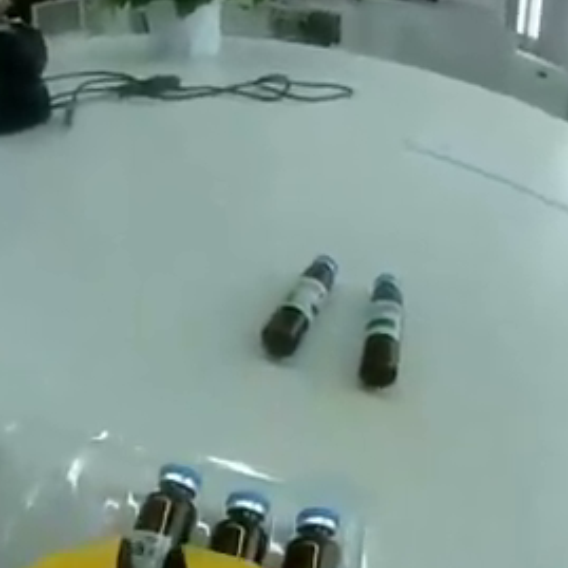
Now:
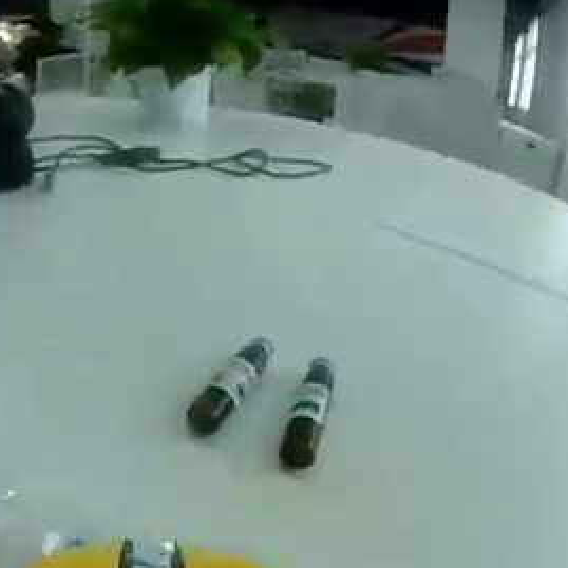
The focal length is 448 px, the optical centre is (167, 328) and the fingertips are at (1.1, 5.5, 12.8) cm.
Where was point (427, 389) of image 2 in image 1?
[487, 306]
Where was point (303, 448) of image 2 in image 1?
[383, 366]
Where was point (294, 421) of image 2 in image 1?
[371, 338]
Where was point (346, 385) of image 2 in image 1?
[413, 302]
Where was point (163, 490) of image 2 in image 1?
[243, 419]
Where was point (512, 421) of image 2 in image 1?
[566, 340]
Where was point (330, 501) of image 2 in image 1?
[413, 419]
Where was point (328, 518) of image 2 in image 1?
[414, 435]
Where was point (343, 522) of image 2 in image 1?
[429, 439]
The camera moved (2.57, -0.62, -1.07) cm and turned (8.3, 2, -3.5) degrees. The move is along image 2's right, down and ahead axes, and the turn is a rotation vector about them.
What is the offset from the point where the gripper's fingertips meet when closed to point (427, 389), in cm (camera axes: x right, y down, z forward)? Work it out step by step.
Same point in image 1: (487, 306)
Lens distortion: too large to triangulate
Depth: about 23.5 cm
Right of the camera: about 15.6 cm
Down from the camera: about 3.7 cm
From the fingertips = (right, down, depth) - fingertips = (15.6, 3.7, 23.5) - (1.1, 5.5, 12.8) = (14.5, -1.8, 10.7) cm
Would closing now pinch that exact spot? no
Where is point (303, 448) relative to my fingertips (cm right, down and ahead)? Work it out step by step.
Same point in image 1: (383, 366)
Lens distortion: too large to triangulate
Depth: about 18.9 cm
Right of the camera: about 6.1 cm
Down from the camera: about 5.4 cm
From the fingertips = (right, down, depth) - fingertips = (6.1, 5.4, 18.9) - (1.1, 5.5, 12.8) = (5.0, -0.1, 6.1) cm
Would closing now pinch that exact spot? no
